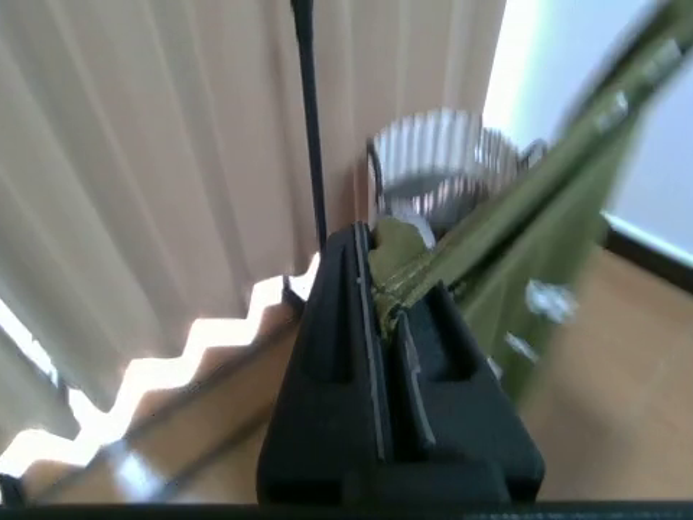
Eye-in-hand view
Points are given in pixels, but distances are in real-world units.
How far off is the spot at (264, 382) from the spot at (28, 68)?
78.4 centimeters
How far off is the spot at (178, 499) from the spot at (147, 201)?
60.2 centimeters
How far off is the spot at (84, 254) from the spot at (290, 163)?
47.0 centimeters
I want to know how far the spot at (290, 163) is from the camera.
108.3 centimeters
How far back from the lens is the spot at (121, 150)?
82.7 centimeters
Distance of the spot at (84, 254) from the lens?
86.6 centimeters
